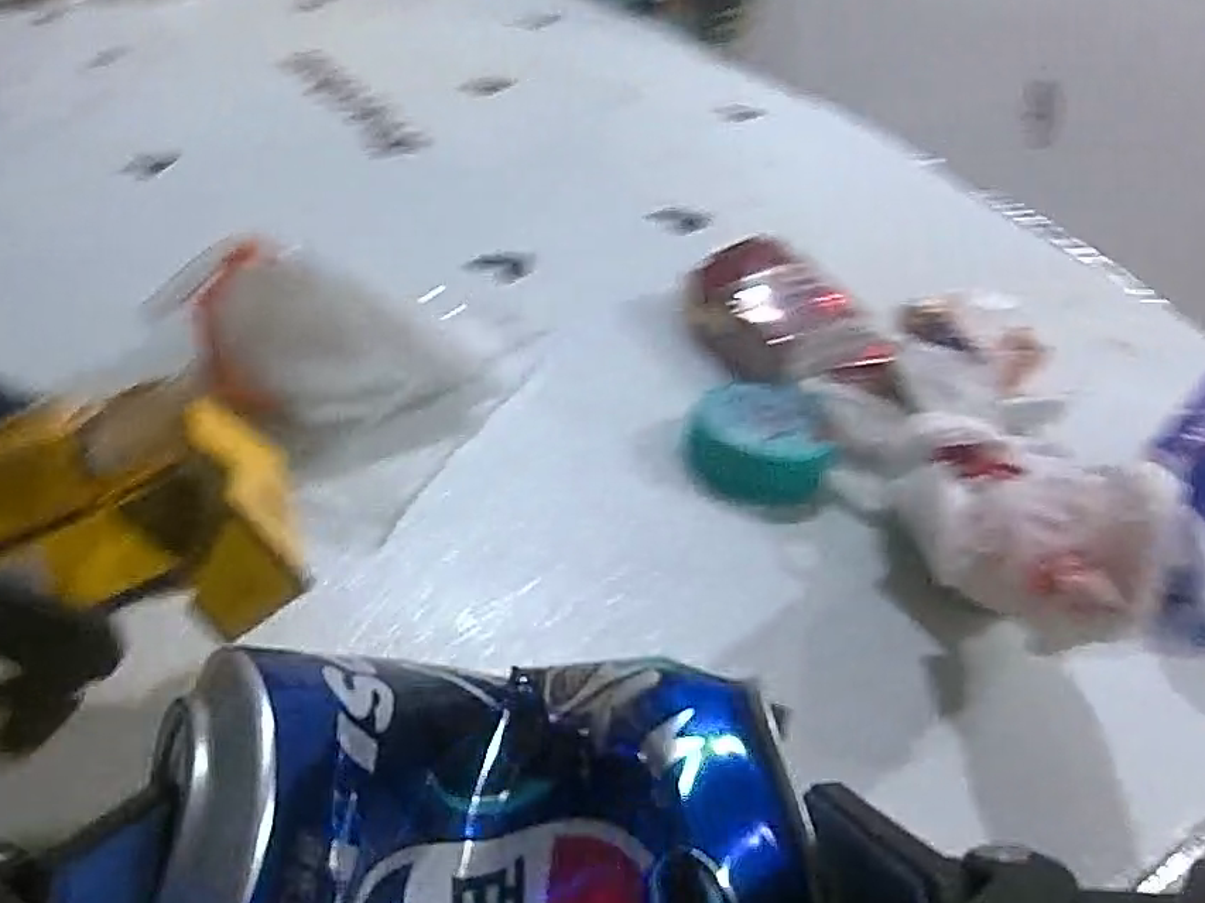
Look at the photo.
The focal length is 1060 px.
What's the grasp width for the teal round lid? (Unit: cm)
4.9 centimeters
